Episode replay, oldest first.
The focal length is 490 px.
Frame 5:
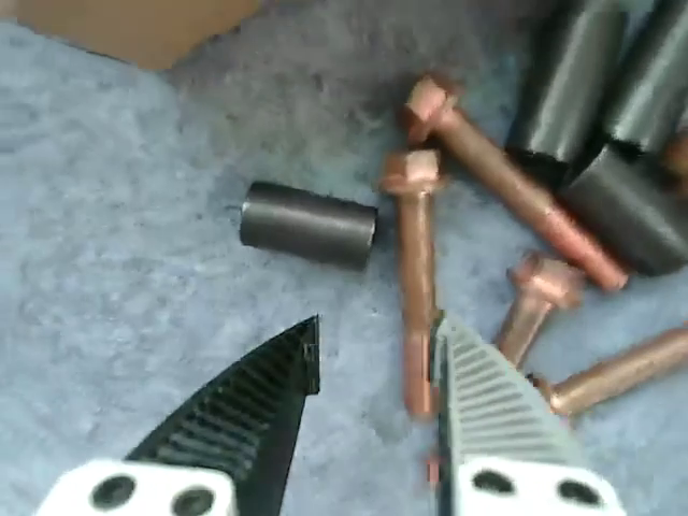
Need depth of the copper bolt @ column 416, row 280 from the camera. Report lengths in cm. 12.5 centimetres
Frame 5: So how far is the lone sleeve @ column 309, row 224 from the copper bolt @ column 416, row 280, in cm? 3.1 centimetres
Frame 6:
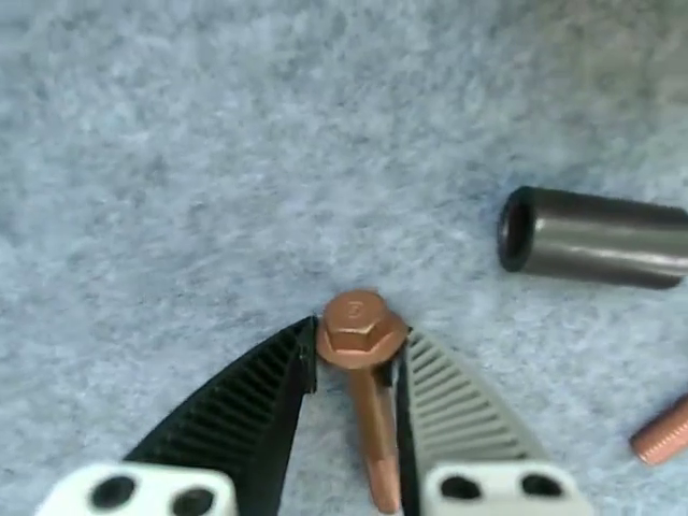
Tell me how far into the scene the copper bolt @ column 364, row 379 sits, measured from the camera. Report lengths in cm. 11.8 centimetres
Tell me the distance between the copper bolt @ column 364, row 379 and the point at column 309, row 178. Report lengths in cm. 5.0 centimetres
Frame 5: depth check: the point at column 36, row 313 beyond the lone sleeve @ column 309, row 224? yep
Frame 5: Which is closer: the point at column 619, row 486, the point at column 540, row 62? the point at column 540, row 62
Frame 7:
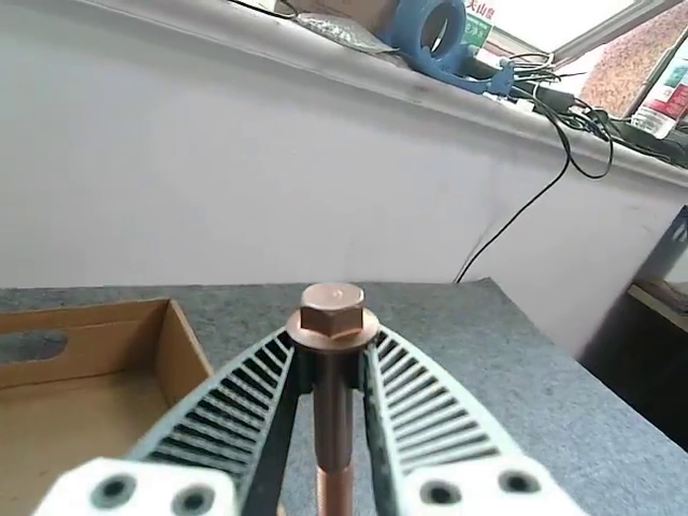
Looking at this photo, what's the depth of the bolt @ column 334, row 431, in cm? 12.4 centimetres
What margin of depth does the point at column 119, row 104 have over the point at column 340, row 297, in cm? 25.8 centimetres
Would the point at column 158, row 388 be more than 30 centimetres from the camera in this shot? yep
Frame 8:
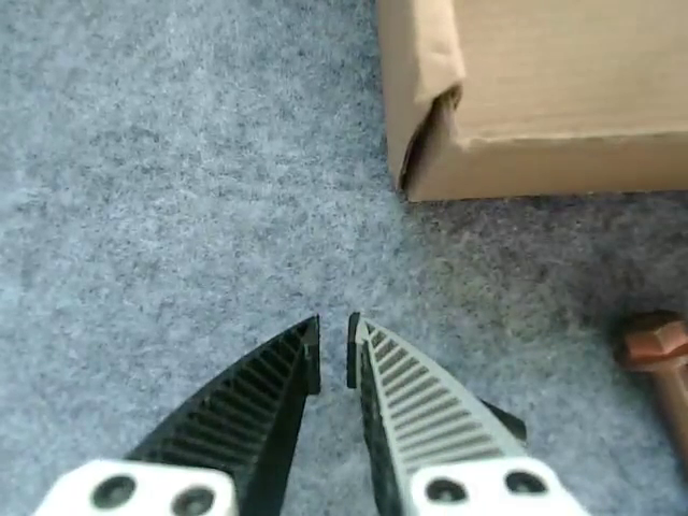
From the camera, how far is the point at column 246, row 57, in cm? 13.0 centimetres
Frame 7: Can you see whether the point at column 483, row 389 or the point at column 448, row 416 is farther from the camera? the point at column 483, row 389
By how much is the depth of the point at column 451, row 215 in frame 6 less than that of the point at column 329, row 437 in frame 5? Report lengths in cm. 2.0 centimetres
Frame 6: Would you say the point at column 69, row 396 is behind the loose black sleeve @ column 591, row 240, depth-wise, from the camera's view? yep
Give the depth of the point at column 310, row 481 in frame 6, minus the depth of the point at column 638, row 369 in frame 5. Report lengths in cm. 3.1 centimetres
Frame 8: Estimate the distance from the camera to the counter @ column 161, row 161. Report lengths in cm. 12.8 centimetres
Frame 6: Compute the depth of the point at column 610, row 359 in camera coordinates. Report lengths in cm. 14.0 centimetres
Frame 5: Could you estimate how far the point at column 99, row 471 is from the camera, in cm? 7.3 centimetres
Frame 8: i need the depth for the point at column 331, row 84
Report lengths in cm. 12.9 centimetres
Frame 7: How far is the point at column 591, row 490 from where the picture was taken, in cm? 46.7 centimetres
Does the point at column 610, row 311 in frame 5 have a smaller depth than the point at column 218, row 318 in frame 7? yep
